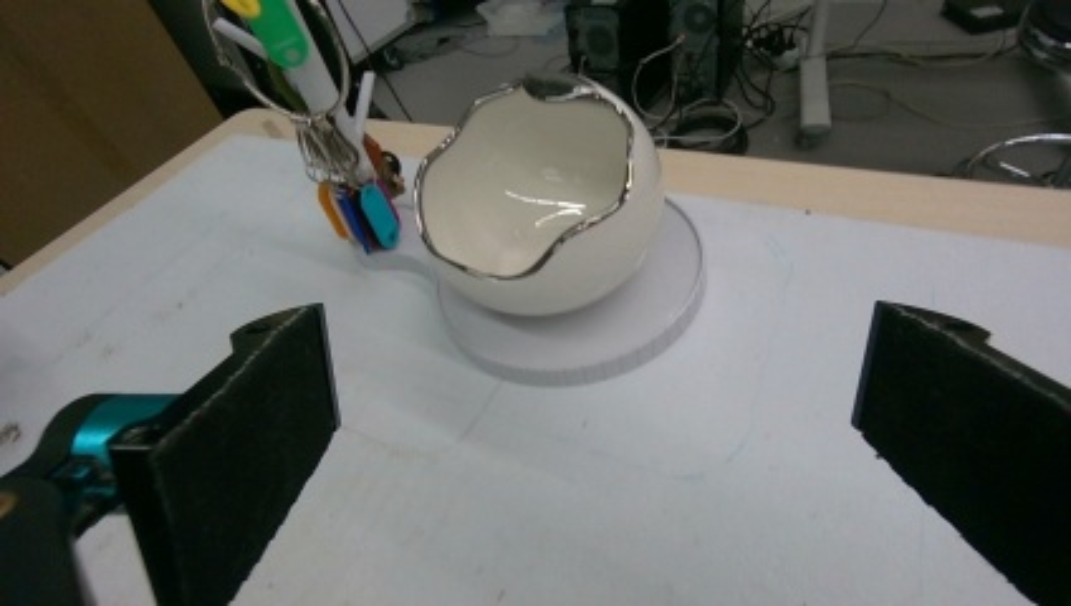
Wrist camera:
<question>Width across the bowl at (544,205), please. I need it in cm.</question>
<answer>13 centimeters.</answer>
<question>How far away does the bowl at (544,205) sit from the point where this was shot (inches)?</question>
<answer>14 inches.</answer>
